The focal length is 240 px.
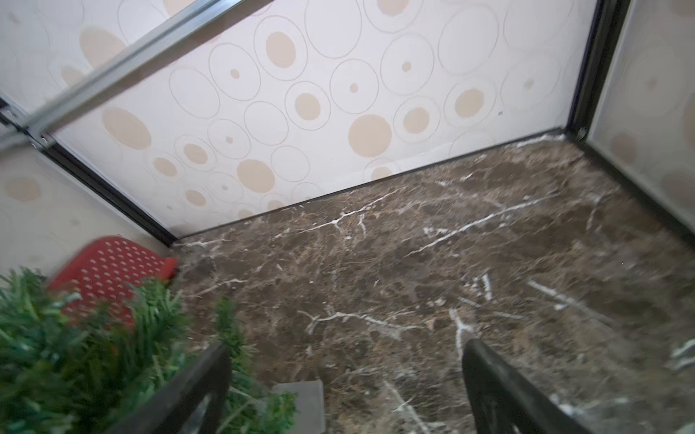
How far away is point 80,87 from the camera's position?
505 millimetres

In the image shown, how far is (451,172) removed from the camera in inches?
21.38

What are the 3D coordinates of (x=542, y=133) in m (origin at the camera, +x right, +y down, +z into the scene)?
(0.427, -0.166, 0.527)

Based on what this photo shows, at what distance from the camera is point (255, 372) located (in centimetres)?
41.0

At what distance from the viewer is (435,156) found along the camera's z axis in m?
0.608

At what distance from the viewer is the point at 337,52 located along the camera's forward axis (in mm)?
475

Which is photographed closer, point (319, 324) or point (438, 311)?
point (438, 311)

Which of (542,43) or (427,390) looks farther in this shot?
(542,43)

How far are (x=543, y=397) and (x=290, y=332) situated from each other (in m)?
0.423

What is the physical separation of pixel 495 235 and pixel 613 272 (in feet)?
0.459

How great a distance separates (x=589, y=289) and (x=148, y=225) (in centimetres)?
108.4

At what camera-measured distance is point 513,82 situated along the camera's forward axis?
48.9 centimetres

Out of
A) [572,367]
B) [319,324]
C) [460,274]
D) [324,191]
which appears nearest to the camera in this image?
[572,367]

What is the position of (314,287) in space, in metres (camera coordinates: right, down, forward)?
(-0.063, 0.132, 0.478)

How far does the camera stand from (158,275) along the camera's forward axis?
25.34 inches

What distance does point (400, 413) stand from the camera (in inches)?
11.94

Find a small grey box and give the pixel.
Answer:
(300, 401)

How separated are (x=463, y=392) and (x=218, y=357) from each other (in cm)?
31.8
